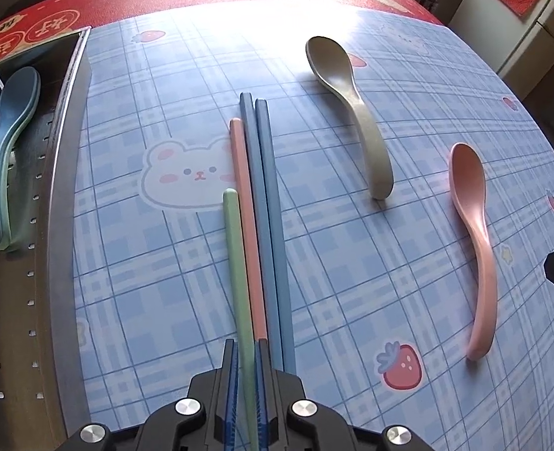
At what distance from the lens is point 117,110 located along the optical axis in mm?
178

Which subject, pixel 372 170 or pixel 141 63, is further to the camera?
pixel 141 63

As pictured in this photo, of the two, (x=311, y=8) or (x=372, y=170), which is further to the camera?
(x=311, y=8)

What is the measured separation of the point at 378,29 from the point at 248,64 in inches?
7.99

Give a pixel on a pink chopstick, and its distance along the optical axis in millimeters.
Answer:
[246,215], 154 millimeters

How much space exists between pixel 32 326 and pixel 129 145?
0.383ft

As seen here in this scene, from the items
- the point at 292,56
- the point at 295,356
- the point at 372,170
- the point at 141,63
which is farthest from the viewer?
the point at 292,56

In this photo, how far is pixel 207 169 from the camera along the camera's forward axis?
0.168 metres

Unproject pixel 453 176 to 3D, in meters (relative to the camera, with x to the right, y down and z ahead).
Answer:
(0.122, -0.037, 0.187)

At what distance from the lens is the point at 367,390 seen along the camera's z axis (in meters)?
0.131

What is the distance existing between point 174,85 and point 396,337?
8.36 inches

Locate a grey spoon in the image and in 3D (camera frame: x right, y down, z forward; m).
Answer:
[351, 105], at (0.049, -0.079, 0.189)

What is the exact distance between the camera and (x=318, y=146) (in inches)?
7.49

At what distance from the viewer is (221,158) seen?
0.172m

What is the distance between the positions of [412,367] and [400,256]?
6.2cm

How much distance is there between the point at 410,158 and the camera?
20.5cm

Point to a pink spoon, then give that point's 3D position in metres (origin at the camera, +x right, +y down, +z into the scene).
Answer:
[474, 230], at (0.127, -0.001, 0.169)

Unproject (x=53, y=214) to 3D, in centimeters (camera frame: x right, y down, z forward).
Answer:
(-9.2, -0.8, 10.4)

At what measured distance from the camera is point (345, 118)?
209mm

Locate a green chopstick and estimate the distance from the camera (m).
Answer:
(237, 260), 0.144 m

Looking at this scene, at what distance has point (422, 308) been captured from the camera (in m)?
0.155
